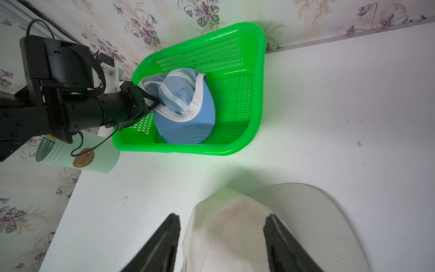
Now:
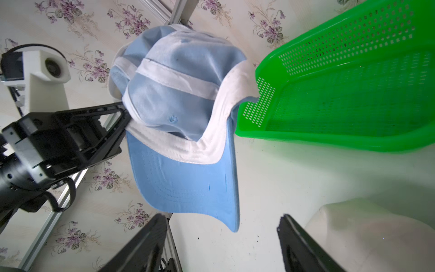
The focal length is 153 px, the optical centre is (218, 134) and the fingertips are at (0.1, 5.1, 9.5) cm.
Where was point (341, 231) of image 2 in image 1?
[199, 230]
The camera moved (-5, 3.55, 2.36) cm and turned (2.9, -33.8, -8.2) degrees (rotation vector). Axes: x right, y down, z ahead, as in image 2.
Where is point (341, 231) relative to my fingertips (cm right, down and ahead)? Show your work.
Same point in image 1: (199, 230)
Lens distortion: small
Corrected for the turn = (199, 230) rotated by (-2.9, 33.8, 8.2) degrees = (279, 253)
Disparity in x = 279 - 341 = -62 px
Pixels from centre = 279 - 218 = 61 px
Depth = (focal length * move right - pixels from centre * move ahead) / disparity = (153 * (-5) - 61 * 2.36) / (-62) = (-765 - 143.96) / (-62) = -908.96 / (-62) = 14.7 cm
Right of the camera ~ 11.8 cm
Down from the camera ~ 8.7 cm
Offset = (right, down, depth) - fingertips = (11.8, 8.7, 14.7) - (0.1, 5.1, 9.5) = (11.7, 3.6, 5.2) cm
Between the fingers? no
